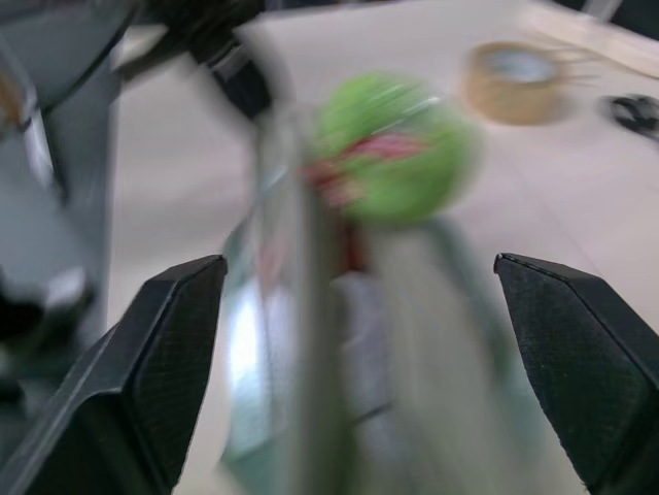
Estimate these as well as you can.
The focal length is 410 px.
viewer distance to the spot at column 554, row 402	7.7 centimetres
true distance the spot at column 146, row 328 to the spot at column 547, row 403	7.7 centimetres
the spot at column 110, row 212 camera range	37.3 centimetres
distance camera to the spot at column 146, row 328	6.5 centimetres
